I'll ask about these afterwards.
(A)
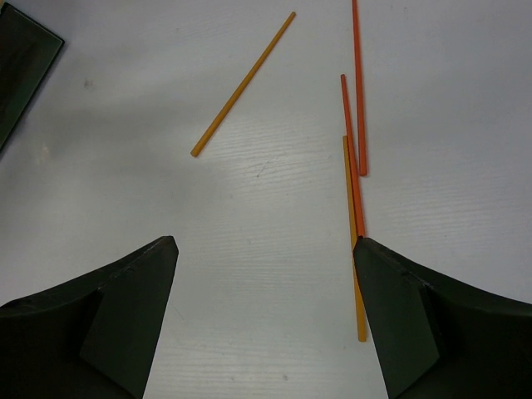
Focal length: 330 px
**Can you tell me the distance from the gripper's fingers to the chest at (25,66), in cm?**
44.6

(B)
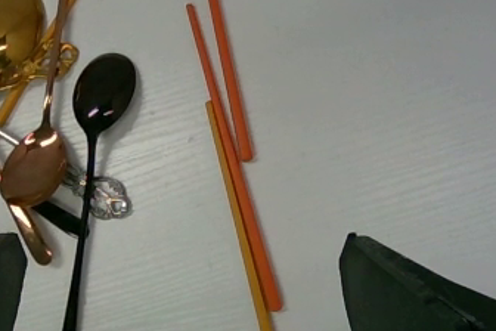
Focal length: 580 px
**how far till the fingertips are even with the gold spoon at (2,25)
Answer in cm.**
22.7

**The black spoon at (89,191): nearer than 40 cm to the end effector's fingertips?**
yes

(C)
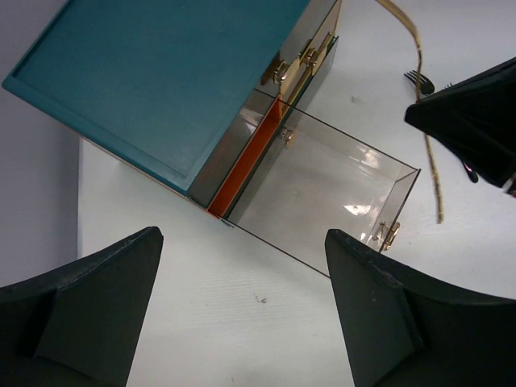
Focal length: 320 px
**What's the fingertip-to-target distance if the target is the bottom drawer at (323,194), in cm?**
36.4

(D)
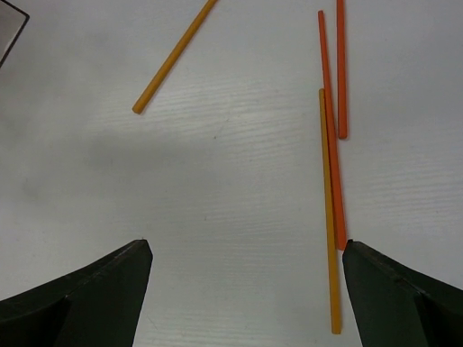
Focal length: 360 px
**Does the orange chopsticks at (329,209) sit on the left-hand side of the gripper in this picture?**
no

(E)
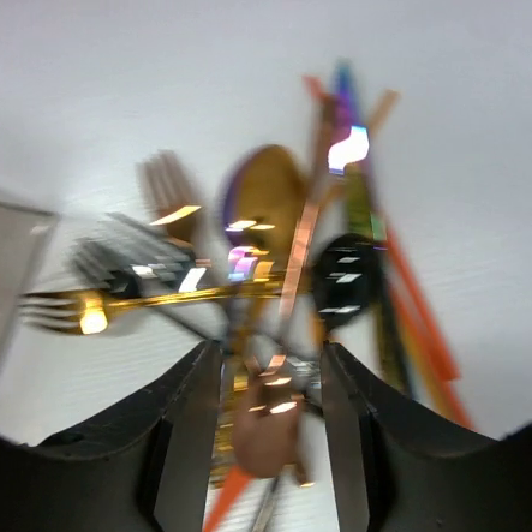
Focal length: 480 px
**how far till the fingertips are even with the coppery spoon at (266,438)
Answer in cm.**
2.0

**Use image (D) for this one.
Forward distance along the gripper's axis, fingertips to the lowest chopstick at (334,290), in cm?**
4.2

